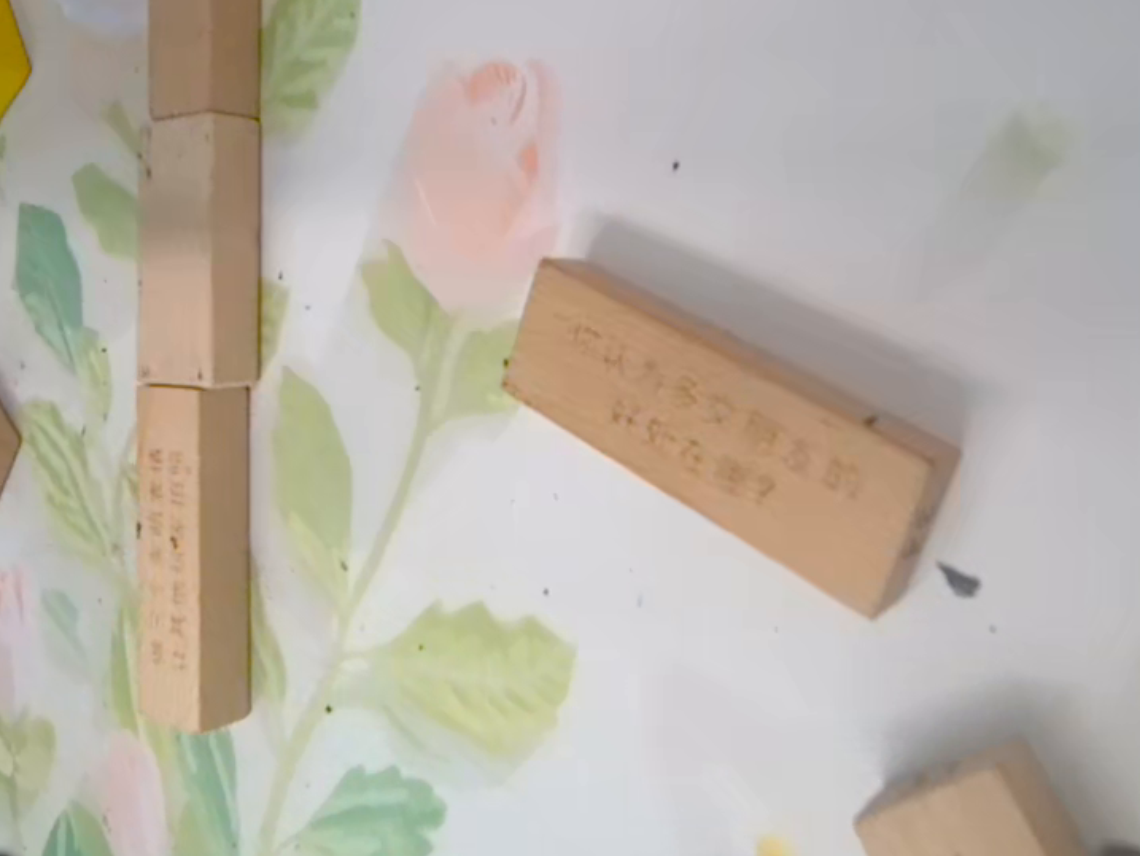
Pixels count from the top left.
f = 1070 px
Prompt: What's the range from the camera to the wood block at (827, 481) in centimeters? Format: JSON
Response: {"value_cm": 16}

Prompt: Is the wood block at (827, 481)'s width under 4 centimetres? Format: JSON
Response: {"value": true}

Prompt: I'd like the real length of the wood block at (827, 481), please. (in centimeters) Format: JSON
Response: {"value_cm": 8}

